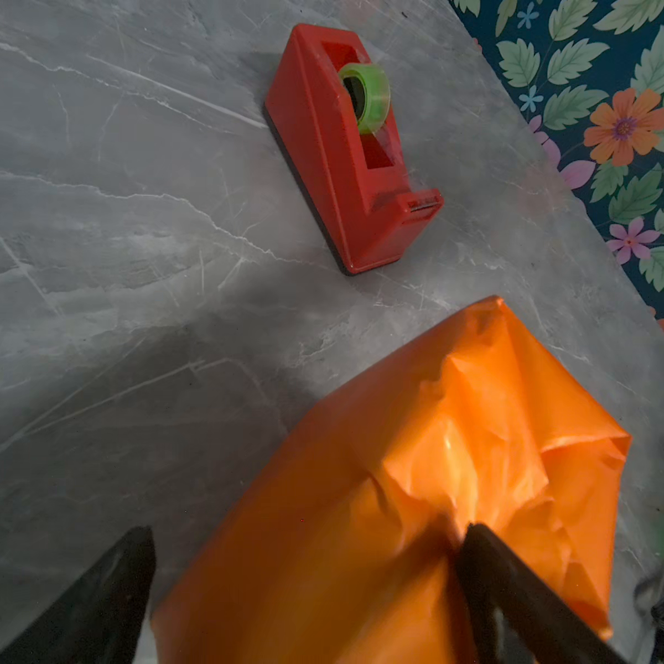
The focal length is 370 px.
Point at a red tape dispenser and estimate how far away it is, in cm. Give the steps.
Position in the image: (352, 155)
Edge pixels: (292, 168), (394, 120)
Span in pixels = √((394 − 292)² + (168 − 120)²) = 113 px
Actual span ≈ 7.8 cm
Distance from the camera = focal length × actual span ÷ span in pixels = 370 × 7.8 ÷ 113 = 25.5 cm
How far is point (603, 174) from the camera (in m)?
0.56
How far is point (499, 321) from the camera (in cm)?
11.6
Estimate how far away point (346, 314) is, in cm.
25.6
